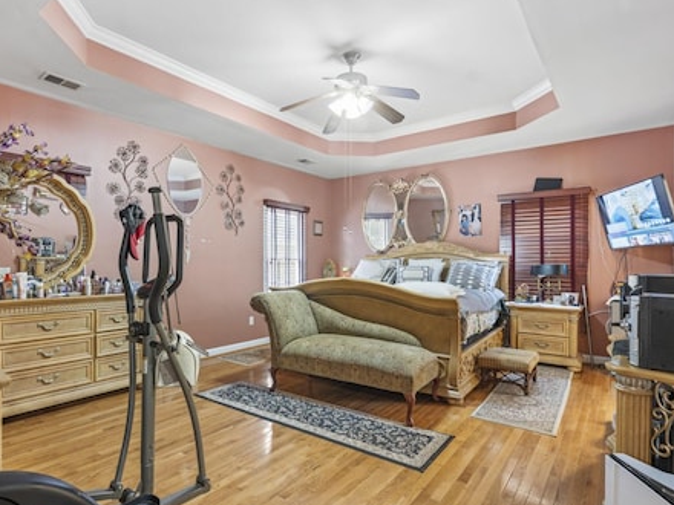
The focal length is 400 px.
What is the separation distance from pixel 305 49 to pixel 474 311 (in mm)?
2725

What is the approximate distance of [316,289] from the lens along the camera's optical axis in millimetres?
4019

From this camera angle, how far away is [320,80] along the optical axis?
397cm

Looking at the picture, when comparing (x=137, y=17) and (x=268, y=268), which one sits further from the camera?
(x=268, y=268)

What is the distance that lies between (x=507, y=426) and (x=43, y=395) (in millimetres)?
3490

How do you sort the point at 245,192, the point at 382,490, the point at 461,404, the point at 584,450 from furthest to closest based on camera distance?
the point at 245,192, the point at 461,404, the point at 584,450, the point at 382,490

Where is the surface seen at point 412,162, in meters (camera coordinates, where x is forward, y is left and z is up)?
(6.10, -1.09, 1.32)

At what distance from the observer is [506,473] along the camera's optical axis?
2.30m

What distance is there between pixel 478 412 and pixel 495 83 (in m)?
3.12

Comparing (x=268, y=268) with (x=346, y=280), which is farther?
(x=268, y=268)

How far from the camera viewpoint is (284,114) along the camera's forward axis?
4.85 meters

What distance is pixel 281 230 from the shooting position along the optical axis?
606cm

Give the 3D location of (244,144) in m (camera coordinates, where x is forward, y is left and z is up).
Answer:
(4.97, 1.17, 1.34)

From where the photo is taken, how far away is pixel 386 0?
2.80m

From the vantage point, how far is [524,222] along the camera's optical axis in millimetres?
5341

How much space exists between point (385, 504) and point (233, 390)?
77.6 inches

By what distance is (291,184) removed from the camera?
20.4 feet

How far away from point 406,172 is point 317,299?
10.3 ft

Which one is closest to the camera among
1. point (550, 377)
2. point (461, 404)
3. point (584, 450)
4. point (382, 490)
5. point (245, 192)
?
point (382, 490)

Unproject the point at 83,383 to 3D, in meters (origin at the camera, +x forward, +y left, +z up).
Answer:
(3.15, 2.12, -1.09)

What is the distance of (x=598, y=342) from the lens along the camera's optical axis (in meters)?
4.89

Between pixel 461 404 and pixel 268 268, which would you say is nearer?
pixel 461 404

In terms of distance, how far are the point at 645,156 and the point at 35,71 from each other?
19.7 ft
